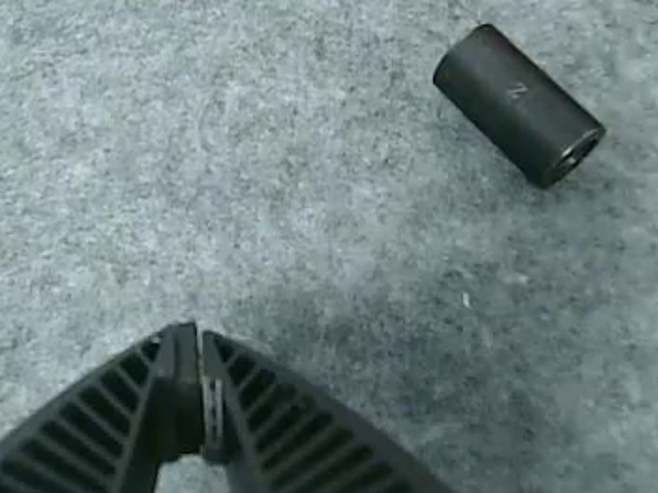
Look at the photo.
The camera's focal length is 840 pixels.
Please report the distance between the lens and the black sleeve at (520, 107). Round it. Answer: 0.18 m
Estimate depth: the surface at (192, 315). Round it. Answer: 0.18 m
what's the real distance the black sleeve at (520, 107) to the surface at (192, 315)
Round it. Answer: 0.08 m
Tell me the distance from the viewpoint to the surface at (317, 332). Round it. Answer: 0.17 m
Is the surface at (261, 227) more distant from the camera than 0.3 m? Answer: nope
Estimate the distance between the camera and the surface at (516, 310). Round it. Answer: 0.18 m
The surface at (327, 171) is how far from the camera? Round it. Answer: 0.19 m
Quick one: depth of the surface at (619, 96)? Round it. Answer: 0.20 m
